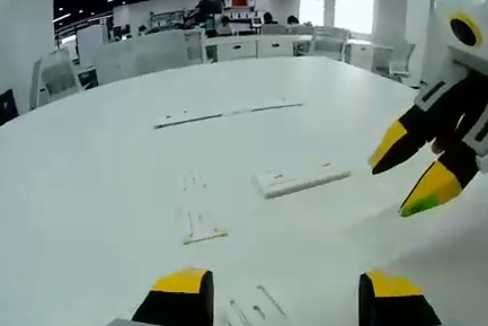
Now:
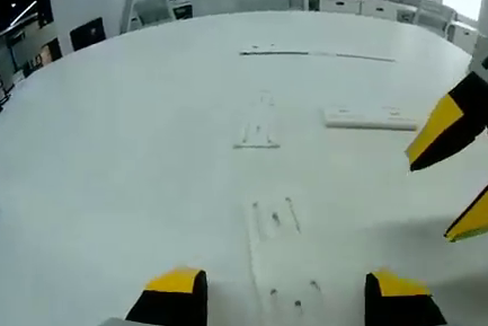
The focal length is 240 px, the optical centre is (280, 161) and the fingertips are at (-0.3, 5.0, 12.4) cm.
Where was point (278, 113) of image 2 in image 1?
[214, 194]
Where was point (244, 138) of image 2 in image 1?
[190, 231]
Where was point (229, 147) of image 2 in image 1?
[177, 244]
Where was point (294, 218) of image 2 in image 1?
[273, 303]
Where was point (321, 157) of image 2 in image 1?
[272, 233]
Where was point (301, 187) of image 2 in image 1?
[266, 271]
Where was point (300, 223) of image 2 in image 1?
[281, 305]
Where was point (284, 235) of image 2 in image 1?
[271, 320]
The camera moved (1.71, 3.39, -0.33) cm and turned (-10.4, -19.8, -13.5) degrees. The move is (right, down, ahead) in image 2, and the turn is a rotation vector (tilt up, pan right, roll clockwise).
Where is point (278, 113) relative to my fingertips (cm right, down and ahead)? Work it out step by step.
Same point in image 1: (214, 194)
Lens distortion: small
Without the rotation = (214, 194) rotated by (10.4, 19.8, 13.5) degrees = (298, 144)
Parallax in y = 144 − 113 = 31 px
Pixels from centre = 144 − 161 = -17 px
Depth = (focal length × move down − pixels from centre × move ahead) ÷ parallax = (240 × 3.39 − (-17) × (-0.33)) ÷ 31 = (813.6 − 5.61) ÷ 31 = 807.99 ÷ 31 = 26.1 cm
Right of the camera = (x − centre x) × depth ÷ focal length = (278 − 280) × 26.1 ÷ 240 = -0.2 cm
Down from the camera = (y − centre y) × depth ÷ focal length = (113 − 161) × 26.1 ÷ 240 = -5.2 cm
Offset = (right, down, depth) − fingertips = (-0.2, -5.2, 26.1) − (-0.3, 5.0, 12.4) = (0.1, -10.2, 13.7) cm
Would the fingertips close on that exact spot? no
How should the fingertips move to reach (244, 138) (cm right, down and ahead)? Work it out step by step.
Same point in image 1: (190, 231)
Lens distortion: too large to triangulate
Estimated depth ≈ 22.3 cm
Right of the camera ≈ -3.5 cm
Down from the camera ≈ -2.2 cm
Offset = (right, down, depth) − fingertips = (-3.5, -2.2, 22.3) − (-0.3, 5.0, 12.4) = (-3.2, -7.2, 9.9) cm
Would the fingertips close on that exact spot? no
